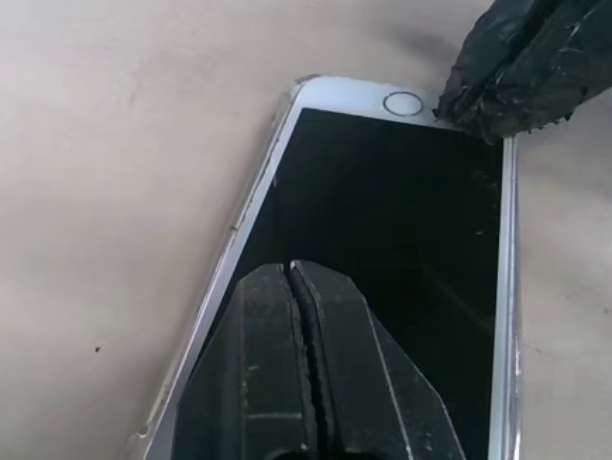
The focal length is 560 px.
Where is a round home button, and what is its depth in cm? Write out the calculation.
Position in the image: (402, 103)
Opposite edges: (382, 104), (422, 104)
Span in the image = 422 - 382 = 40 px
Physical span: about 1.1 cm
Distance from the camera = focal length * physical span / span in the image = 560 * 1.1 / 40 = 15.4 cm
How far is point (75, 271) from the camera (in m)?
0.118
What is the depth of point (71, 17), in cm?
18.2
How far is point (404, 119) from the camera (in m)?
0.150
